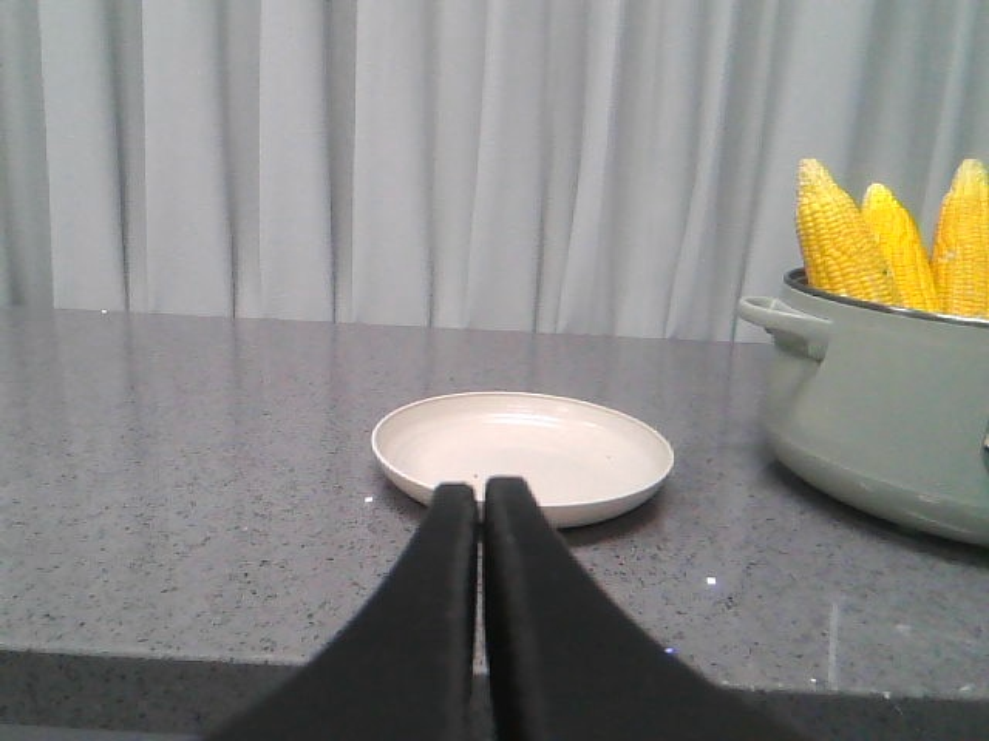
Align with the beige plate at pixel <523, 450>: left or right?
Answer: Right.
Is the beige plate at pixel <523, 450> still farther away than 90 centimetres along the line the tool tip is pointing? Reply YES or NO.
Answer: NO.
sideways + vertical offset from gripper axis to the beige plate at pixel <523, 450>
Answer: Right 3.9 centimetres, down 20.1 centimetres.
